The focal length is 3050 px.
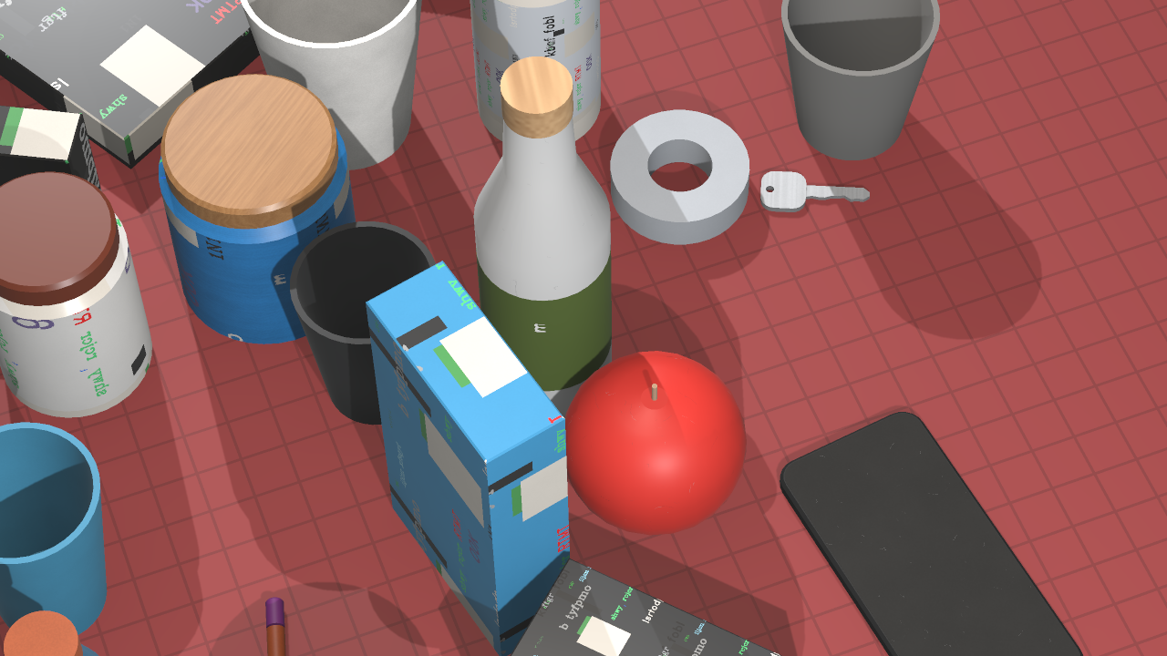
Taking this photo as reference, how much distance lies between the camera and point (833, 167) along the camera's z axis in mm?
1520

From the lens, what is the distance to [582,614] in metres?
1.301

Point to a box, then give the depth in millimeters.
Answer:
[470,452], 1240 millimeters

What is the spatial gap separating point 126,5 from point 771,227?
348mm

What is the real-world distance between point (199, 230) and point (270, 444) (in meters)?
0.112

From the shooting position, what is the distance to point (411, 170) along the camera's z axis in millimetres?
1523

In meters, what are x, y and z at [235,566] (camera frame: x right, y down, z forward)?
(-0.160, 0.110, 1.401)

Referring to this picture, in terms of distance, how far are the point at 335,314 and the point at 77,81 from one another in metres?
0.201

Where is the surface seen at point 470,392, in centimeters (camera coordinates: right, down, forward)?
(-4.6, 2.6, 124.5)

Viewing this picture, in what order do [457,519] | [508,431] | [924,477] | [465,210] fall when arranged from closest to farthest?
[508,431]
[457,519]
[924,477]
[465,210]

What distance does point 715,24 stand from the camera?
5.155ft

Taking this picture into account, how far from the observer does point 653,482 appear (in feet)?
4.429

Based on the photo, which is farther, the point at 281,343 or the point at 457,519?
the point at 281,343

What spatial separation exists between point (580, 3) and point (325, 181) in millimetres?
155

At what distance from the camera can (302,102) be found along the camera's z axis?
140.9cm

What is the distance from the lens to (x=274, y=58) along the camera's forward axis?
1.447 metres

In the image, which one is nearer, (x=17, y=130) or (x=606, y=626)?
(x=606, y=626)

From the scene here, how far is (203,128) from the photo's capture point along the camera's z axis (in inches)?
55.16
